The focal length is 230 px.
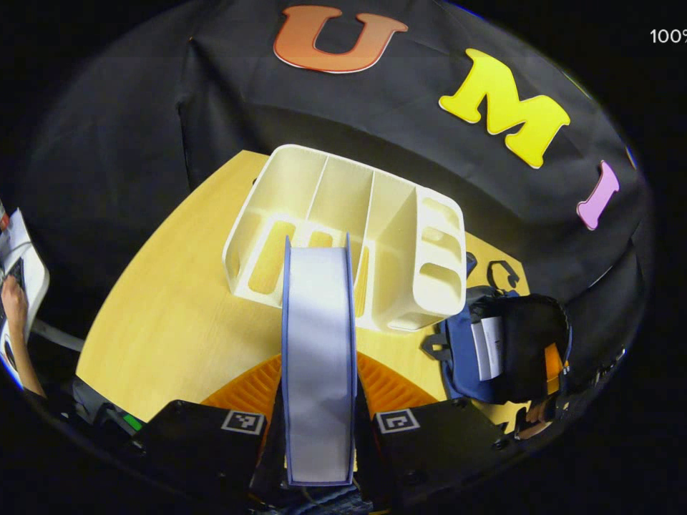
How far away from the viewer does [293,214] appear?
460 millimetres

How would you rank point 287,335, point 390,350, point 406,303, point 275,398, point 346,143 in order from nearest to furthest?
point 275,398, point 287,335, point 406,303, point 390,350, point 346,143

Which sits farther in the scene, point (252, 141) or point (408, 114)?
point (252, 141)

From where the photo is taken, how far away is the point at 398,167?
555 mm

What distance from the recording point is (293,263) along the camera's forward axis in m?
0.132

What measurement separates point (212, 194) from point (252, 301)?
0.322 metres

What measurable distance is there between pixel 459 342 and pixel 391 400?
405mm

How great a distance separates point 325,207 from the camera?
0.432 metres

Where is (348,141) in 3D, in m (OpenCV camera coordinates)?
(0.021, -0.342, 0.518)

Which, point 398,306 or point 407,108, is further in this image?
point 407,108

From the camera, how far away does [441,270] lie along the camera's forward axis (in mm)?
344

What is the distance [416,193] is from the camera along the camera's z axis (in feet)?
1.205

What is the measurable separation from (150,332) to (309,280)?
1.157 feet

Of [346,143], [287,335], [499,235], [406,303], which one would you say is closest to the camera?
[287,335]

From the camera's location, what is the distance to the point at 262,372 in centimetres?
10.6

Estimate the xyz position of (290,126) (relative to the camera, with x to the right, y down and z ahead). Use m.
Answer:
(-0.133, -0.400, 0.502)

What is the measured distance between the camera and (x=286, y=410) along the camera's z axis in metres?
0.084

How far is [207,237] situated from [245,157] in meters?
0.333

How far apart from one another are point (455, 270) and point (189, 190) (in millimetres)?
903

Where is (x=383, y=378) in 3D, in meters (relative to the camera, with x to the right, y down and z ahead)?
(0.023, 0.073, 0.105)

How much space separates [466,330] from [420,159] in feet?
1.589

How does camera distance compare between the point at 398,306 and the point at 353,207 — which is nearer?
the point at 398,306

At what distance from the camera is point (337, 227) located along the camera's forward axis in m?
0.478
